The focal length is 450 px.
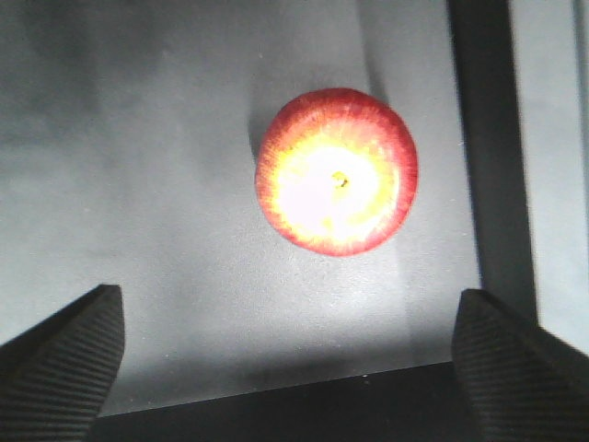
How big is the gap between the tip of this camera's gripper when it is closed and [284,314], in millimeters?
169

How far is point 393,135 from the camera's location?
0.615ft

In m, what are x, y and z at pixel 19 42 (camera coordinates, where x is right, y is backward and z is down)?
(-0.154, -0.250, -0.087)

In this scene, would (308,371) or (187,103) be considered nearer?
(187,103)

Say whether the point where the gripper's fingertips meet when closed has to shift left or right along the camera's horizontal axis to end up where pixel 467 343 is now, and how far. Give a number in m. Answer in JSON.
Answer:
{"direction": "right", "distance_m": 0.041}

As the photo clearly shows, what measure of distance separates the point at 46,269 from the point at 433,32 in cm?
26.7

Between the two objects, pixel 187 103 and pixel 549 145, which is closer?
pixel 549 145

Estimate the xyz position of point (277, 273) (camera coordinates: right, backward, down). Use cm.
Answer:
(-1.4, -27.7, 4.3)

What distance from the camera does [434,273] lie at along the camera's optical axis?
0.27 meters

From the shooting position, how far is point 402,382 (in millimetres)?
287

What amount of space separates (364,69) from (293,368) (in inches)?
7.42

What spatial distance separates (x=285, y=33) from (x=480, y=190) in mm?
134

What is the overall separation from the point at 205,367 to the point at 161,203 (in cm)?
11.2

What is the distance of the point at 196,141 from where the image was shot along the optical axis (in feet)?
0.86

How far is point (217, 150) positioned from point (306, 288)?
99 millimetres

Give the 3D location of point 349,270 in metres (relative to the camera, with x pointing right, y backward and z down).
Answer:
(0.030, -0.275, 0.041)

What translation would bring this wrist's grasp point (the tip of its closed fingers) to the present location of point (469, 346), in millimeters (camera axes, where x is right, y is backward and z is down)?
(42, 7, 6)

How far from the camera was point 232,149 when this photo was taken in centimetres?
26.0

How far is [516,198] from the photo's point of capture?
201 millimetres

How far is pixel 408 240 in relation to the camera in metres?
0.27

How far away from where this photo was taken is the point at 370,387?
0.944ft

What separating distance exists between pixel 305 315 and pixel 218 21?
0.583 feet

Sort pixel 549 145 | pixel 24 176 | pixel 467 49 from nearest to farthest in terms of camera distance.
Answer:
pixel 549 145 → pixel 467 49 → pixel 24 176

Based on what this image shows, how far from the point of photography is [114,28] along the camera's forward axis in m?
0.25

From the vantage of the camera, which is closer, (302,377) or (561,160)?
(561,160)

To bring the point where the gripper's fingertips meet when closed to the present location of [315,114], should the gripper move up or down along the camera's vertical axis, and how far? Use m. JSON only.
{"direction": "up", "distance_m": 0.066}

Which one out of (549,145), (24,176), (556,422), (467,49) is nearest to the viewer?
(556,422)
